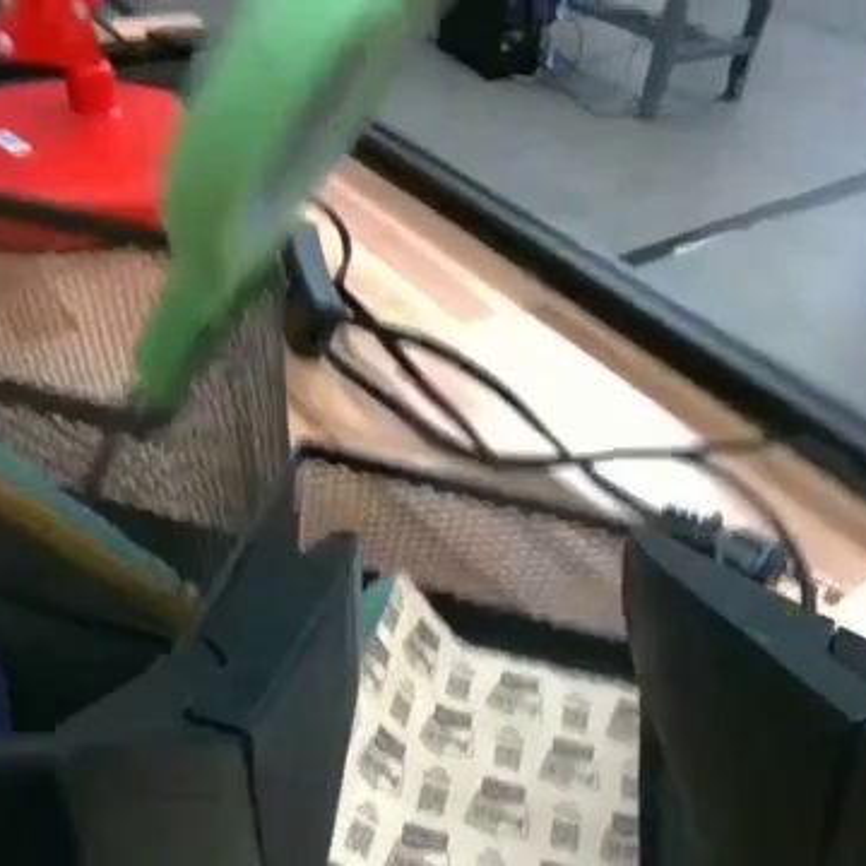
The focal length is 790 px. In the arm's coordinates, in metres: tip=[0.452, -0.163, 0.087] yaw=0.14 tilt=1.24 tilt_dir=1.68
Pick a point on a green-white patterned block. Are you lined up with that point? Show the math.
Green-white patterned block: at (499, 720)
Where the gripper would land, going straight down: (456, 819)
Gap right in the picture ≈ 0.011 m
Gap up in the picture ≈ 0.025 m
Picture right, in the arm's axes = (cos(yaw), sin(yaw)) = (cos(0.14), sin(0.14)) = (0.990, 0.140)
Picture up, in the arm's axes = (-sin(yaw), cos(yaw)) = (-0.140, 0.990)
Move = gap right · picture right + gap up · picture up = 0.011 · (0.990, 0.140) + 0.025 · (-0.140, 0.990) = (0.007, 0.026) m
New position = tip + move = (0.452, -0.163) + (0.007, 0.026) = (0.459, -0.137) m
Length of the move = √(0.007² + 0.026²) = 0.027 m
Lined up (within 0.02 m)? 0.027 ≥ 0.02, so no
